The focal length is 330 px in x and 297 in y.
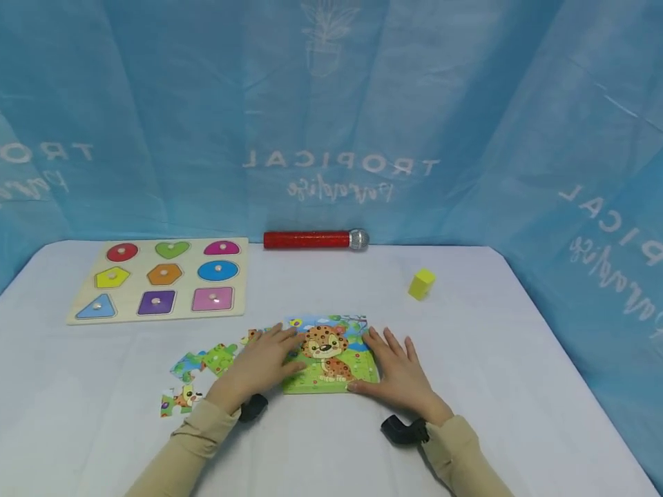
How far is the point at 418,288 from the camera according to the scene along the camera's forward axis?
64.9cm

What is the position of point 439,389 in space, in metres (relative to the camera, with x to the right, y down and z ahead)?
(0.169, 0.246, 0.532)

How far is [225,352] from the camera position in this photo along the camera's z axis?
535mm

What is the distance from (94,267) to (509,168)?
837mm

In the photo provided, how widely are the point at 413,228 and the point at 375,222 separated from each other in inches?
3.78

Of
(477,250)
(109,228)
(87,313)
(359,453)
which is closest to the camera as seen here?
(359,453)

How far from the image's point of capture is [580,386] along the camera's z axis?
0.555m

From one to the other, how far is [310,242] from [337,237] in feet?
0.199

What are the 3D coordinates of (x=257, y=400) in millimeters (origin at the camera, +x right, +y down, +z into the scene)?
(-103, 235, 462)

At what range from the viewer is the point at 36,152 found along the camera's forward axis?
0.551 metres

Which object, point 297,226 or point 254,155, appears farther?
point 297,226

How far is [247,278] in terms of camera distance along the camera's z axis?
0.657 meters

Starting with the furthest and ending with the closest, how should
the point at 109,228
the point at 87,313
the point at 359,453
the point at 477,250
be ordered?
1. the point at 477,250
2. the point at 109,228
3. the point at 87,313
4. the point at 359,453

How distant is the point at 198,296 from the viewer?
60.9cm

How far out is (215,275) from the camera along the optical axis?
647 millimetres

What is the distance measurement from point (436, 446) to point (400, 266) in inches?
15.27

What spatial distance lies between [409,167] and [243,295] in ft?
1.362

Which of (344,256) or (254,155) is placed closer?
(254,155)

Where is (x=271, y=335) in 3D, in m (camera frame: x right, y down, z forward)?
(-0.093, 0.151, 0.519)

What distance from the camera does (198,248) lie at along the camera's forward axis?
0.697m

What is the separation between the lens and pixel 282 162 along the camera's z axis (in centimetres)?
62.6

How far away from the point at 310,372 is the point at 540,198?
568 millimetres
